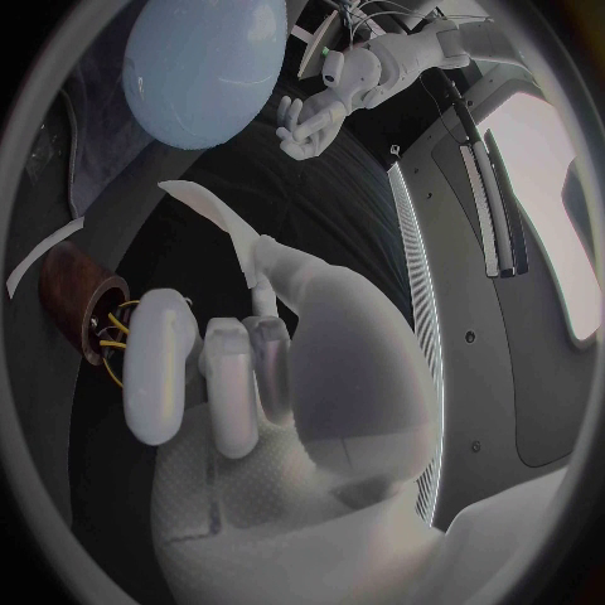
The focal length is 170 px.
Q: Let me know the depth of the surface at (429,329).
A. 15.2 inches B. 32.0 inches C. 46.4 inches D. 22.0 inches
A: C. 46.4 inches
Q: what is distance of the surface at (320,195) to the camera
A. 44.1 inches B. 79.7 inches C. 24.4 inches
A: A. 44.1 inches
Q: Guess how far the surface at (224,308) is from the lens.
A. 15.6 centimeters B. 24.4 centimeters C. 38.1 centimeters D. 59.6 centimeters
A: D. 59.6 centimeters
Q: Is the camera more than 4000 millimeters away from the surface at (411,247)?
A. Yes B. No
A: B. No
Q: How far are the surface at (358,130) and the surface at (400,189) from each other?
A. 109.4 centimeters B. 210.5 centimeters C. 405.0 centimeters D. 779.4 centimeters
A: A. 109.4 centimeters
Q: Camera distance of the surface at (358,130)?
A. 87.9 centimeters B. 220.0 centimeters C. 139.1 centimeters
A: B. 220.0 centimeters
